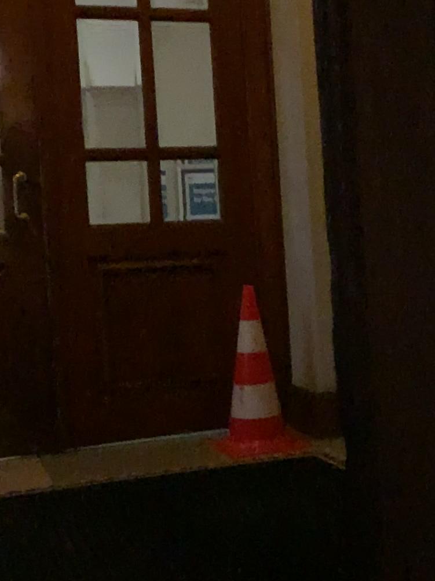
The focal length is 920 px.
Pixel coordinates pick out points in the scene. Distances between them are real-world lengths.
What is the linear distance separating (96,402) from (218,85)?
1719 mm

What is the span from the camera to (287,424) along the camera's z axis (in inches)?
183

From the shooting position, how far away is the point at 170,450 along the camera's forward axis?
432 centimetres

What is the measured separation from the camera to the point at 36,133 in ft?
14.3

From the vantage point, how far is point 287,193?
4588mm

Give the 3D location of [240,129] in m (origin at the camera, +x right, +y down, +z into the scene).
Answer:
(0.11, -0.82, 4.65)

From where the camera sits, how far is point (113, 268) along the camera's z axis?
451 centimetres

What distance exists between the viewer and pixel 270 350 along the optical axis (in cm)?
477

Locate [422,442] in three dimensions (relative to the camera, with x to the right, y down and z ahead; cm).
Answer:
(29, 22, 134)

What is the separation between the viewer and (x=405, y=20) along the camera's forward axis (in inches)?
51.9

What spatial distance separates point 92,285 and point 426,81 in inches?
130

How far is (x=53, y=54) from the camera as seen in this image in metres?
4.36

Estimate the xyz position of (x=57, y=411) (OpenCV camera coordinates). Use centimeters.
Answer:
(-76, 57, 443)

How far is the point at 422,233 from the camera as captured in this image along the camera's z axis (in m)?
1.34
